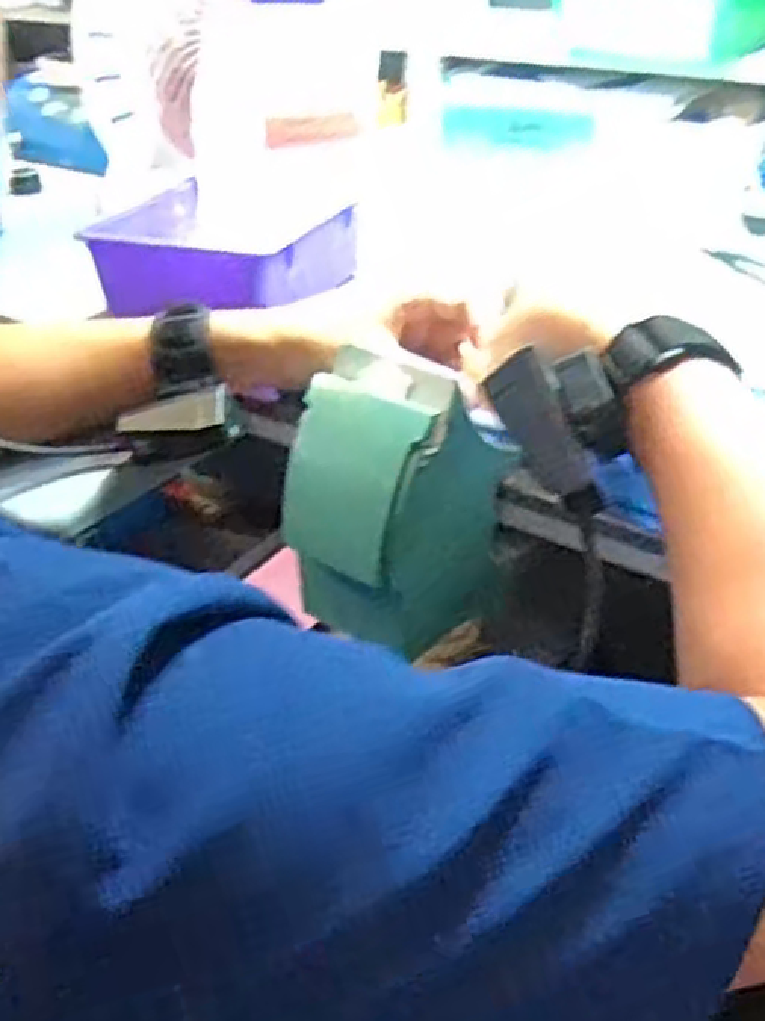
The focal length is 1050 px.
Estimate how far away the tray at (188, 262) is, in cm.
75.8
